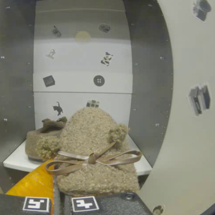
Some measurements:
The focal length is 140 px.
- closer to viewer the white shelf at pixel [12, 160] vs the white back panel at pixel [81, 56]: the white shelf
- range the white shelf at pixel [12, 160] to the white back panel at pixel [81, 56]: 0.409 m
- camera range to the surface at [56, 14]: 0.395 m
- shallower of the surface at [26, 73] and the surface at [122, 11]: the surface at [26, 73]
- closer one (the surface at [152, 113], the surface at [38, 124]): the surface at [152, 113]
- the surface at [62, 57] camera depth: 0.430 m
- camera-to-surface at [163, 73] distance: 0.287 m
